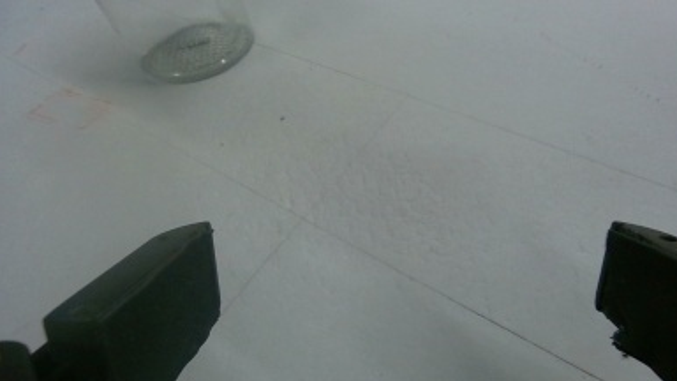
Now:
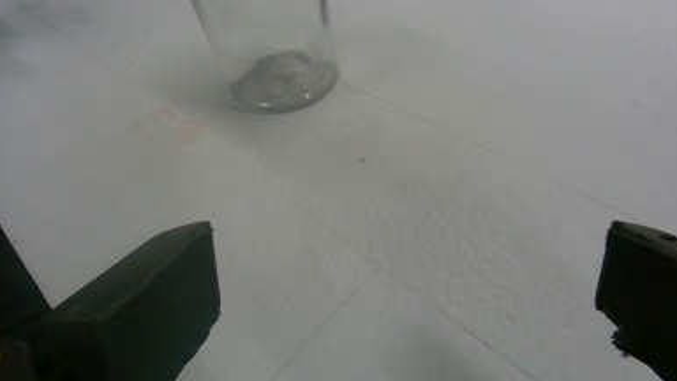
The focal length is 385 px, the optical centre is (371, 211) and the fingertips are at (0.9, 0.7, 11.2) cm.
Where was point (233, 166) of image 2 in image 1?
[147, 140]
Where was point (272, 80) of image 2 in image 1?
[183, 49]
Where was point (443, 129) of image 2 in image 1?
[362, 80]
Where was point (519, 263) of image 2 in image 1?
[440, 198]
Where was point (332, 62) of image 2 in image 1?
[245, 25]
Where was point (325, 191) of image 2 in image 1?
[245, 153]
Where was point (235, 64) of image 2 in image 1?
[142, 37]
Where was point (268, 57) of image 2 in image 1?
[178, 28]
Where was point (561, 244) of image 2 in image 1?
[480, 175]
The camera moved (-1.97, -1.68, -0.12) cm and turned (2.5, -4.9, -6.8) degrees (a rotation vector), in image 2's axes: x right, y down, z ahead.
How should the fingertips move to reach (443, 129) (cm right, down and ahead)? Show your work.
Match in image 1: (362, 80)
Lens distortion: small
Corrected for the turn = (362, 80) rotated by (-2.5, 4.9, 6.8) degrees = (409, 100)
Shift in x = 409 - 443 = -34 px
Pixels from centre = 409 - 371 = 38 px
Depth = (focal length · move right - pixels from centre · move ahead) / shift = (385 · (-1.97) - 38 · (-0.12)) / (-34) = (-758.45 - (-4.56)) / (-34) = -753.89 / (-34) = 22.2 cm
Right of the camera = (x - centre x) · depth / focal length = (443 - 371) · 22.2 / 385 = 4.2 cm
Down from the camera = (y - centre y) · depth / focal length = (129 - 211) · 22.2 / 385 = -4.7 cm
From the fingertips = (right, down, depth) - fingertips = (4.2, -4.7, 22.2) - (0.9, 0.7, 11.2) = (3.3, -5.4, 11.0) cm
Between the fingers? no
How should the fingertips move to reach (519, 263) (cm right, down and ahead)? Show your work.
Match in image 1: (440, 198)
Lens distortion: small
Corrected for the turn = (440, 198) rotated by (-2.5, 4.9, 6.8) degrees = (475, 225)
Shift in x = 475 - 519 = -44 px
Pixels from centre = 475 - 371 = 104 px
Depth = (focal length · move right - pixels from centre · move ahead) / shift = (385 · (-1.97) - 104 · (-0.12)) / (-44) = (-758.45 - (-12.48)) / (-44) = -745.97 / (-44) = 17.0 cm
Right of the camera = (x - centre x) · depth / focal length = (519 - 371) · 17.0 / 385 = 6.5 cm
Down from the camera = (y - centre y) · depth / focal length = (263 - 211) · 17.0 / 385 = 2.3 cm
From the fingertips = (right, down, depth) - fingertips = (6.5, 2.3, 17.0) - (0.9, 0.7, 11.2) = (5.6, 1.6, 5.8) cm
Between the fingers? no
